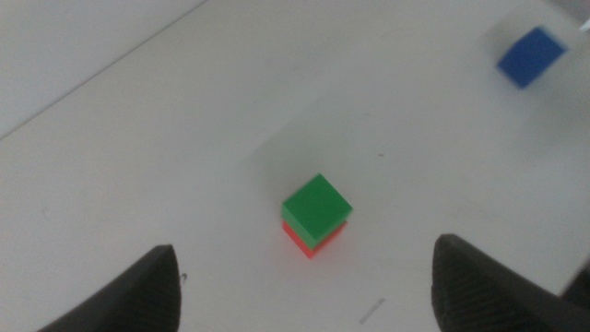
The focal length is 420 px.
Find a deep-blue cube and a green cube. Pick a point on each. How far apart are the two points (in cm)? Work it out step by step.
Deep-blue cube: pixel (533, 53), depth ≈ 52.7 cm
Green cube: pixel (316, 208), depth ≈ 38.0 cm
Difference across the image ≈ 33.2 cm
Depth difference = 52.7 - 38.0 = 14.7 cm
Total distance = √(difference across the image² + depth difference²) = √(33.2² + 14.7²) = 36.3 cm
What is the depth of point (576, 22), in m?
0.624
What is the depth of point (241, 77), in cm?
58.1
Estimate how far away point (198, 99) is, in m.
0.567
